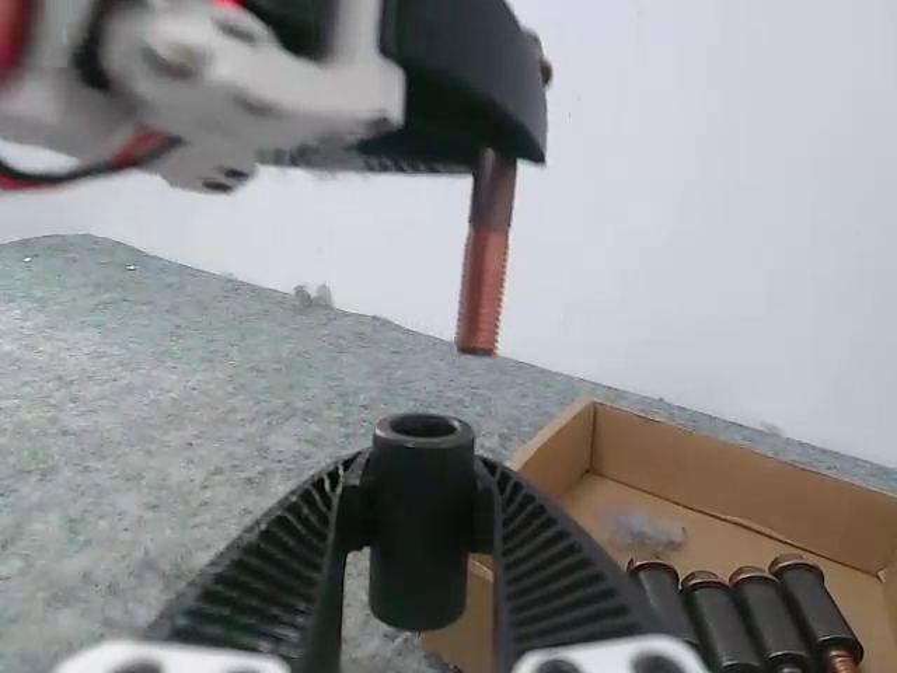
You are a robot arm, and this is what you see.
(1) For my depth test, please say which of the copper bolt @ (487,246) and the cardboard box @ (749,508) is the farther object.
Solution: the cardboard box
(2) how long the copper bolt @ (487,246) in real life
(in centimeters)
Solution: roughly 4.0cm
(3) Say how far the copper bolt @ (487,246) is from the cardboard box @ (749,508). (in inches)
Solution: roughly 8.8in
